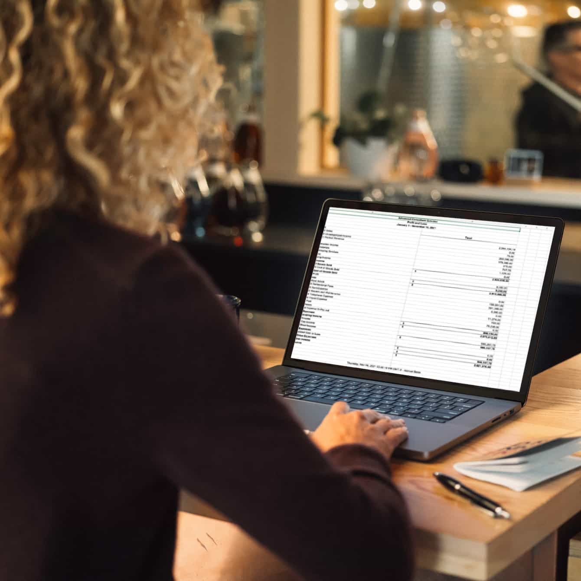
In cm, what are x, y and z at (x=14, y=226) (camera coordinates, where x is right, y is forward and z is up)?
(-19, 63, 5)

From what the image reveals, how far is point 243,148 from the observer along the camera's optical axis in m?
3.11

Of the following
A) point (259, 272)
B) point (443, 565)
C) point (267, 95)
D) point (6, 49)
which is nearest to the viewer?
point (6, 49)

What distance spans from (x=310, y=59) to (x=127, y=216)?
2.60 m

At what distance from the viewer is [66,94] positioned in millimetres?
638

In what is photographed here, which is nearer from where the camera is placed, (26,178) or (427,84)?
(26,178)

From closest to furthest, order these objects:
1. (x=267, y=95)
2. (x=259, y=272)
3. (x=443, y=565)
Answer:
1. (x=443, y=565)
2. (x=259, y=272)
3. (x=267, y=95)

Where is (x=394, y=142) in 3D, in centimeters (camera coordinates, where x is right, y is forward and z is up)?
(35, 301, 50)

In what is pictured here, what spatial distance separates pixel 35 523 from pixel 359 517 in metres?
0.24

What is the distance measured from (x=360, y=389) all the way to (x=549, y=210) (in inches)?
70.6

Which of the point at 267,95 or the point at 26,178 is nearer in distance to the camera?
the point at 26,178

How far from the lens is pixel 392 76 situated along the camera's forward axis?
316 cm

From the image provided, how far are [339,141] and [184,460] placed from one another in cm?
252

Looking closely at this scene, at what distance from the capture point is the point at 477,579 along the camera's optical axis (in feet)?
2.42

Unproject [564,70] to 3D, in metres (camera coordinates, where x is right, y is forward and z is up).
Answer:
(0.87, 2.86, 0.70)

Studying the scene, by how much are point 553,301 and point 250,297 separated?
0.93m

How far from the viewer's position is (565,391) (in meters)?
1.19

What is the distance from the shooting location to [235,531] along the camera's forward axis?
3.78 feet

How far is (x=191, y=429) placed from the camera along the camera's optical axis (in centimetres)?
62

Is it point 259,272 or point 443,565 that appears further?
point 259,272

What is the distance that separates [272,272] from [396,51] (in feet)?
3.36

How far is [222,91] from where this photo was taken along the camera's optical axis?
333 centimetres

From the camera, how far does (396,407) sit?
106cm
